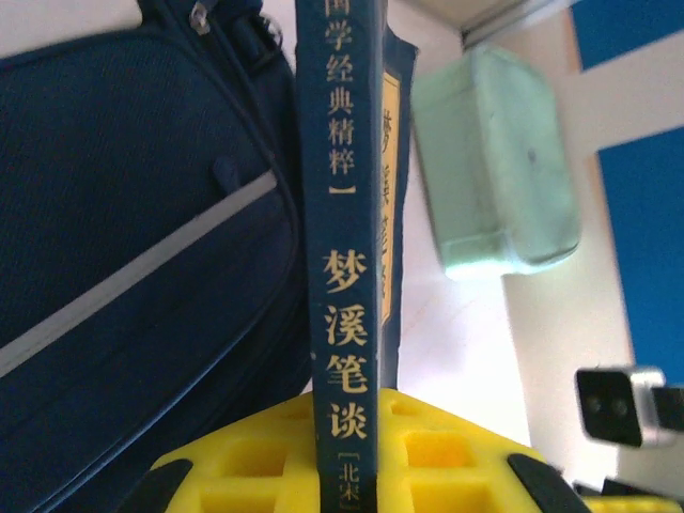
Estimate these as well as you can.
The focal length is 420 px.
How far apart, point to point, are pixel [613, 353] and pixel [187, 369]?
A: 376.2 centimetres
B: 109.2 centimetres
C: 58.9 centimetres
D: 202.7 centimetres
C
How far apart, point to point, are pixel [96, 61] and pixel [435, 197]?
A: 36.1 centimetres
B: 57.5 centimetres
A
How far apart, point to point, are pixel [114, 335] and pixel [168, 90]?
A: 27.1 centimetres
B: 13.3 centimetres
B
Depth-wise, which is further back, pixel [435, 197] or pixel [613, 353]?
A: pixel [435, 197]
B: pixel [613, 353]
B
